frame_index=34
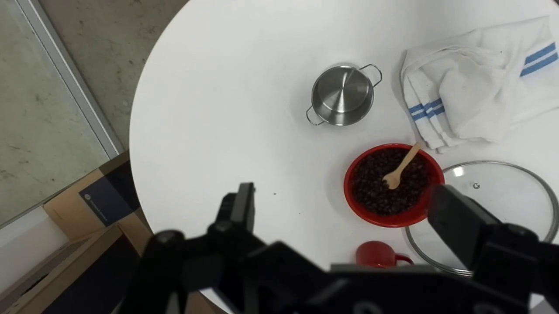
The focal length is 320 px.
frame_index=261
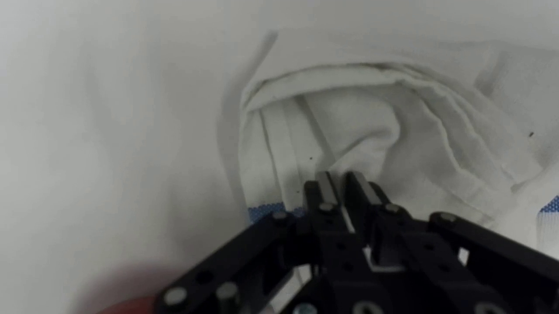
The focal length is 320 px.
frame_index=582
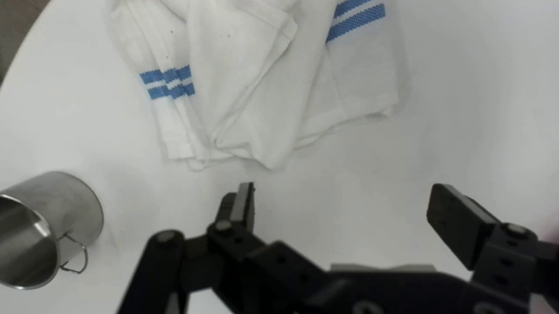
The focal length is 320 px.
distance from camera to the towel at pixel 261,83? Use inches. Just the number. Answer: 11.1
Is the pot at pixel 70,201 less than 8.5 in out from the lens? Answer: no
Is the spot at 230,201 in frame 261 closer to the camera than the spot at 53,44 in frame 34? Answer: yes
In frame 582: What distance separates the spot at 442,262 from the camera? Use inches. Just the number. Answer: 12.2
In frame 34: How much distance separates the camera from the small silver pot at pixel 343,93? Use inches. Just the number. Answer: 20.6
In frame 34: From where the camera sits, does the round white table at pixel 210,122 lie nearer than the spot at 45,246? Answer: yes
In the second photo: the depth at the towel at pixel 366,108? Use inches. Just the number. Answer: 6.3
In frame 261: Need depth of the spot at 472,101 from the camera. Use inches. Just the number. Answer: 6.1
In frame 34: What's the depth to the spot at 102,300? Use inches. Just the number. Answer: 36.4
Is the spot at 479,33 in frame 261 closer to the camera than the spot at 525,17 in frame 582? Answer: yes
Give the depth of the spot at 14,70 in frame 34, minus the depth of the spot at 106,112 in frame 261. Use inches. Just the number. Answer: 57.0
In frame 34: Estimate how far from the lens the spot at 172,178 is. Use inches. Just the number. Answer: 28.5
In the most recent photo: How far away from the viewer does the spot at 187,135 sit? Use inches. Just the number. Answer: 12.0
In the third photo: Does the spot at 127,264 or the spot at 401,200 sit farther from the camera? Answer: spot at 127,264
